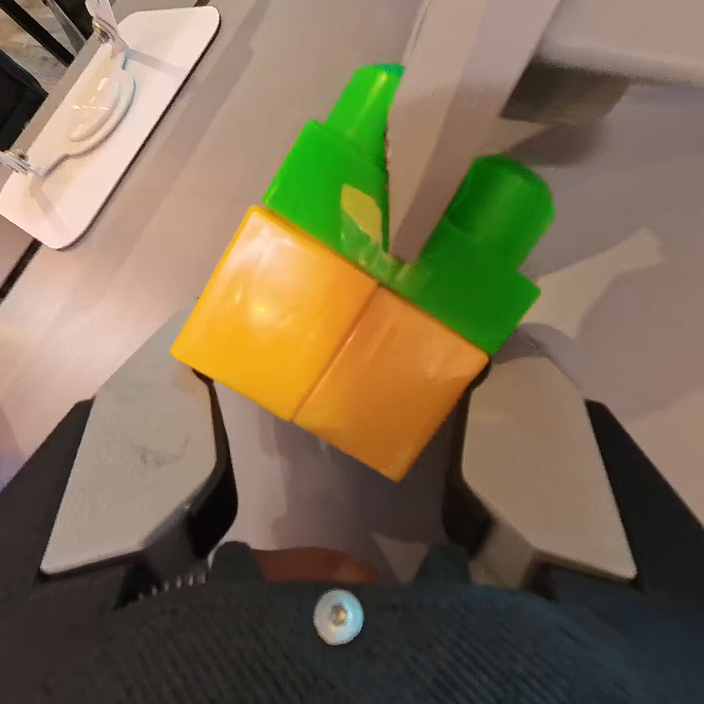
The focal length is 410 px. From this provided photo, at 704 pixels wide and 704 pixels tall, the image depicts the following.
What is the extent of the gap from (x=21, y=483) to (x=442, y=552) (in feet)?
0.230

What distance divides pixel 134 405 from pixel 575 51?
0.343 feet

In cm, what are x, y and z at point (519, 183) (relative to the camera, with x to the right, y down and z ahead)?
(3.6, -3.6, 8.6)

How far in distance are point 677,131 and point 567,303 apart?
74 millimetres

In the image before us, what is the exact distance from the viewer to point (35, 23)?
1.722 meters

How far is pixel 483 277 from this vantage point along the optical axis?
0.089 meters

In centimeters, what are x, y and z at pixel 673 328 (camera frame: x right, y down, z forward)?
(9.9, -0.8, 12.8)

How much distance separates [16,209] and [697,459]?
468 millimetres

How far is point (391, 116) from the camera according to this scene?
7.4cm

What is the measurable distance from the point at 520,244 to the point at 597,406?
0.125 ft

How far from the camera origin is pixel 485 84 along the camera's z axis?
0.210 feet

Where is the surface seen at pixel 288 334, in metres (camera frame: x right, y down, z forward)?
(-0.014, -0.004, 0.090)

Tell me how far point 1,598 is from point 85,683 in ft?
0.069

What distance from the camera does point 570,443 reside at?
0.079m

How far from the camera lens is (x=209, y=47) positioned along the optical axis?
0.974 ft

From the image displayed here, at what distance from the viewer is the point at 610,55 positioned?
0.067 m

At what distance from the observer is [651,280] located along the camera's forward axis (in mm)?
135

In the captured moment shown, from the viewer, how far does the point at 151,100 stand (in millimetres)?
301
